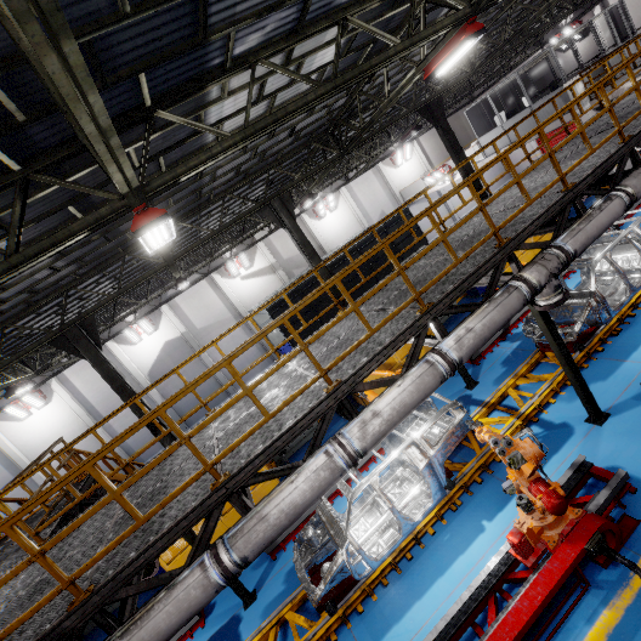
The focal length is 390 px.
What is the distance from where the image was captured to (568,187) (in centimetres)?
714

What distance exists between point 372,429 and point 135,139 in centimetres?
616

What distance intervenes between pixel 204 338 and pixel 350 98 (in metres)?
20.0

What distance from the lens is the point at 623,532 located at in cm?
560

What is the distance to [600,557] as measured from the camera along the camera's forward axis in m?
5.42

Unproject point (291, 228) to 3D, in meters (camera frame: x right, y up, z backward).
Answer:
(-1.00, 3.34, -14.21)

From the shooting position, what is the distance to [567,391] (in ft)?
28.5

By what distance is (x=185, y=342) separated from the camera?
27808 millimetres

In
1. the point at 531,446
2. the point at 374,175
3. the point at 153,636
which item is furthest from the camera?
the point at 374,175

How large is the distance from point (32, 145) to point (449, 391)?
11032mm

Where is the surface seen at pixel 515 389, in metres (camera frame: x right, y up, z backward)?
(5.16, -1.81, -9.93)

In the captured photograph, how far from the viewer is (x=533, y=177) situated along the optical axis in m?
9.98

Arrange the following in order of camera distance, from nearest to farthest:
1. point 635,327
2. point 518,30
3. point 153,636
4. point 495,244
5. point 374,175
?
point 153,636, point 495,244, point 635,327, point 518,30, point 374,175

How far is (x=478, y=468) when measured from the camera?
8341 millimetres

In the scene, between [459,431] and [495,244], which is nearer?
[495,244]

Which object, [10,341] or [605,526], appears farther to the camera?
[10,341]

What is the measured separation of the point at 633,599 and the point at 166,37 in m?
9.39

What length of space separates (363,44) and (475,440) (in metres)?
9.68

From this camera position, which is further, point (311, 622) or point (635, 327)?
point (635, 327)

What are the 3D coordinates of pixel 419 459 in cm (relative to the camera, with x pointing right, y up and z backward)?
(197, -274, -758)

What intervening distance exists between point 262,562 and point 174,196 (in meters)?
10.1

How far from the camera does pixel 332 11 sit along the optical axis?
676cm

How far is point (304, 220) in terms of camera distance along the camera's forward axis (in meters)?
30.0
